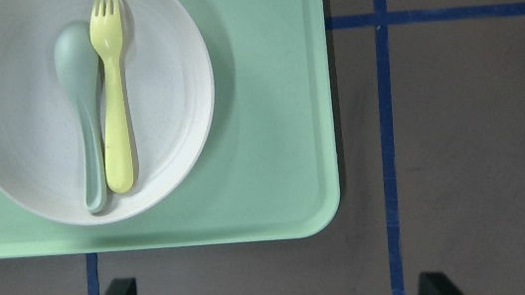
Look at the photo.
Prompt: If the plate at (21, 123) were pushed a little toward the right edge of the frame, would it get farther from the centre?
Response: no

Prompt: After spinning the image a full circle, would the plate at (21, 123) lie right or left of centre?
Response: left

